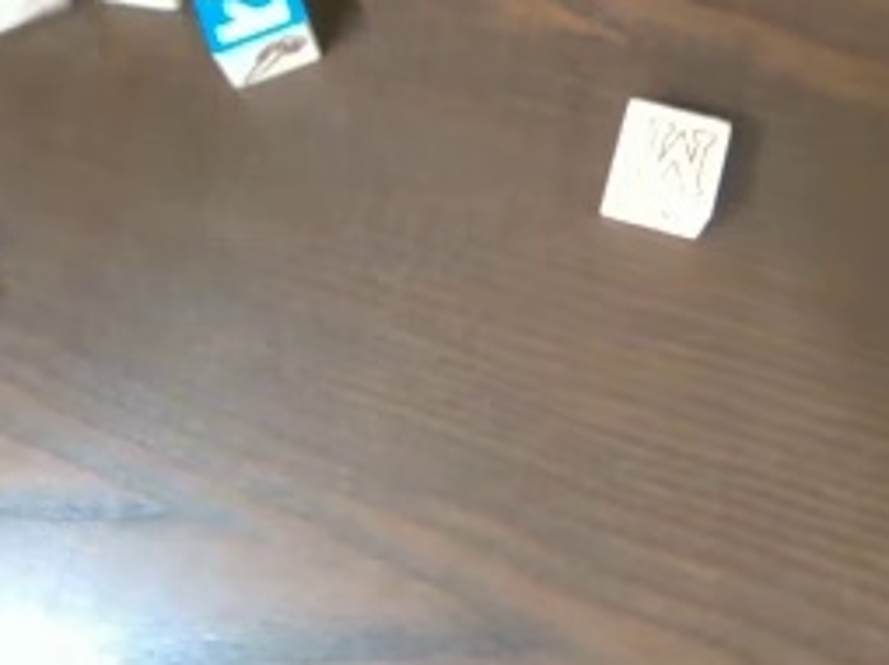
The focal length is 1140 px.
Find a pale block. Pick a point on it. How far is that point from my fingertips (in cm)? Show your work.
Where the fingertips would meet: pixel (476, 593), depth ~ 9.5 cm
Pale block: pixel (666, 180), depth ~ 32.4 cm
Forward = object depth - fingertip depth = 32.4 - 9.5 = 22.9 cm
Right of the fingertips ~ 5.4 cm
Down from the fingertips ~ -3.4 cm
Total distance = sqrt(forward**2 + right**2 + down**2) = sqrt(22.9**2 + 5.4**2 + (-3.4)**2) = 23.8 cm
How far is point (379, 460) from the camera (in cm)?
33.4
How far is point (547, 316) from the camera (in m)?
0.34
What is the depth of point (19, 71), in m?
0.37
